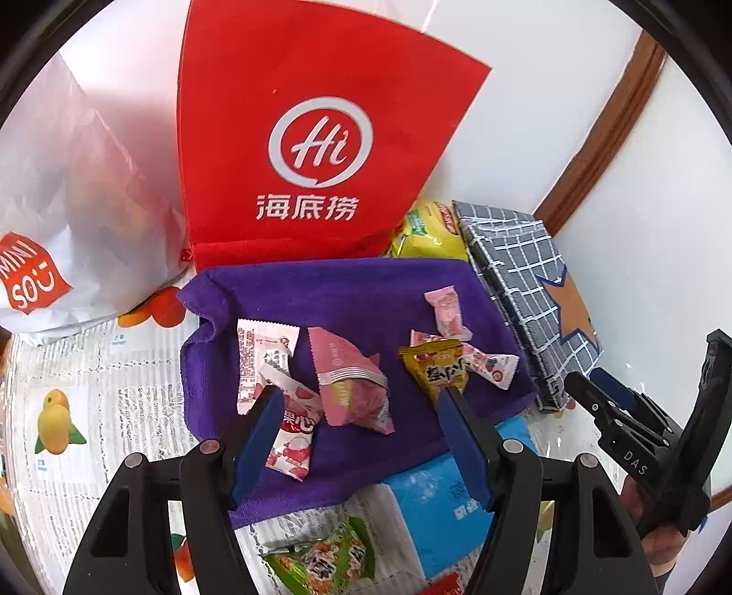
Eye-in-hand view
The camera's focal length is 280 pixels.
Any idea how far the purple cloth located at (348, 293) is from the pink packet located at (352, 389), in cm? 14.3 centimeters
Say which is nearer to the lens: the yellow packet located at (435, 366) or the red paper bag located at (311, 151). the red paper bag
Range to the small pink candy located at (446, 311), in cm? 32.0 centimeters
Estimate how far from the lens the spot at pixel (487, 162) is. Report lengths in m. 0.394 meters
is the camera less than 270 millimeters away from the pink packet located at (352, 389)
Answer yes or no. yes
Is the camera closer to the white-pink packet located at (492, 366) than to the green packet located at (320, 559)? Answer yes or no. no
